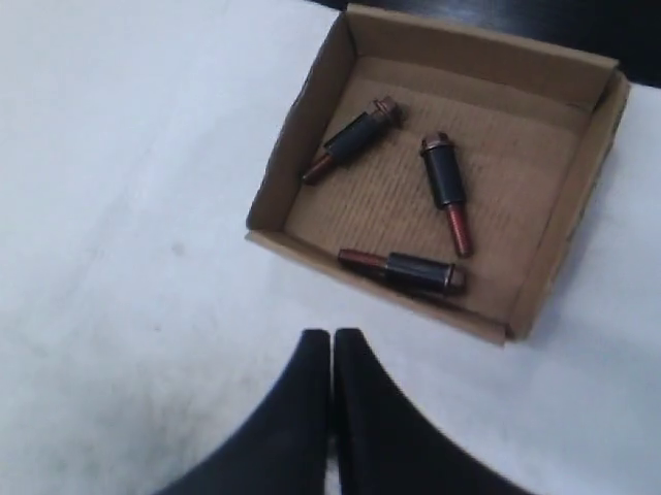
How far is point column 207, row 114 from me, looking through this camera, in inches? ~14.2 in.
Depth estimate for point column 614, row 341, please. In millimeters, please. ~266 mm.
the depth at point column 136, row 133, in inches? ~14.7 in.
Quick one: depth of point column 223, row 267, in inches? ~13.2 in.
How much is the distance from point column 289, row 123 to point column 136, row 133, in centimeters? ~13.9 cm.
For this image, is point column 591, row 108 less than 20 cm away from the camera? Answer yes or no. No.
